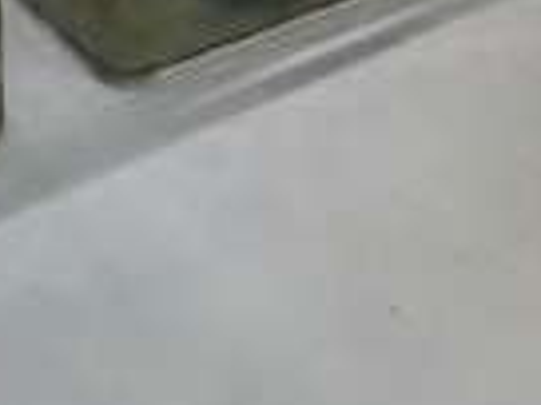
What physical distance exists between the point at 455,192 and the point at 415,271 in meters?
0.033

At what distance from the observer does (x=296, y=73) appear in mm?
259

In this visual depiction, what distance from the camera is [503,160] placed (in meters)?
0.245

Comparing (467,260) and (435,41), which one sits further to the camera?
(435,41)

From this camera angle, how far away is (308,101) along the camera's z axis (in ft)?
0.821

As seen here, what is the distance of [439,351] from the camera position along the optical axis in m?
0.193

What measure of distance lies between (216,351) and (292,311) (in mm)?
21

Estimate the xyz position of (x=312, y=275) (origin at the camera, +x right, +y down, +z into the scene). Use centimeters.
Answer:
(0.9, 1.7, 20.3)

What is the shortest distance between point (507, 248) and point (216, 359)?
83 mm

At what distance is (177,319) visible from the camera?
0.612 ft

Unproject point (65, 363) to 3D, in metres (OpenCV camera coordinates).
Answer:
(-0.042, 0.033, 0.174)

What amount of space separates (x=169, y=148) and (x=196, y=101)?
0.023m

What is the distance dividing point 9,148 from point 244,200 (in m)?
0.061

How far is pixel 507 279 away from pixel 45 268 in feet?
0.357

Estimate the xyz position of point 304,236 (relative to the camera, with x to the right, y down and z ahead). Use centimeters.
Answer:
(0.8, 0.8, 21.1)

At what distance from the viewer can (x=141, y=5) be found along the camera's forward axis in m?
0.225

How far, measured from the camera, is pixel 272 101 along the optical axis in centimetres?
24.7

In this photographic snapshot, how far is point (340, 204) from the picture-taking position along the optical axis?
0.725ft

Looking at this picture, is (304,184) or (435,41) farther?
(435,41)

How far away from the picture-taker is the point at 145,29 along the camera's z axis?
0.758 feet
